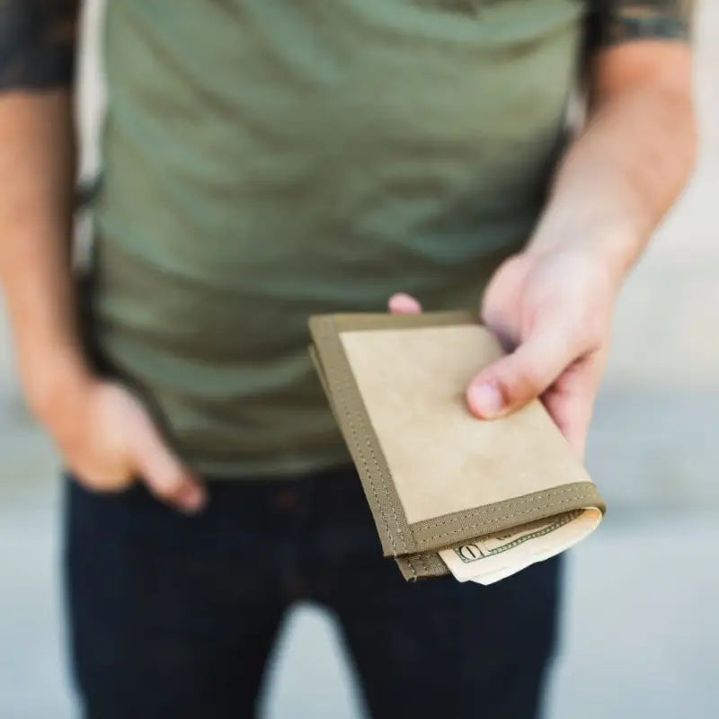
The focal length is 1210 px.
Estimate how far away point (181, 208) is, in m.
0.620
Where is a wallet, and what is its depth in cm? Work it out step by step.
Location: (439, 435)
Edge pixels: (328, 316), (522, 524)
Apparent size = sqrt((522 - 328)^2 + (524 - 316)^2) = 284 px
Real size: about 12.3 cm
Depth = focal length * real size / apparent size = 1210 * 12.3 / 284 = 52.4 cm
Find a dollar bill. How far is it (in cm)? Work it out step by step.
Location: (519, 546)
Edge pixels: (450, 570), (599, 518)
Apparent size = sqrt((599 - 450)^2 + (570 - 518)^2) = 158 px
Real size: about 6.5 cm
Depth = focal length * real size / apparent size = 1210 * 6.5 / 158 = 49.8 cm
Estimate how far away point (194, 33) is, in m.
0.595
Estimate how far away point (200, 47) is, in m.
0.595
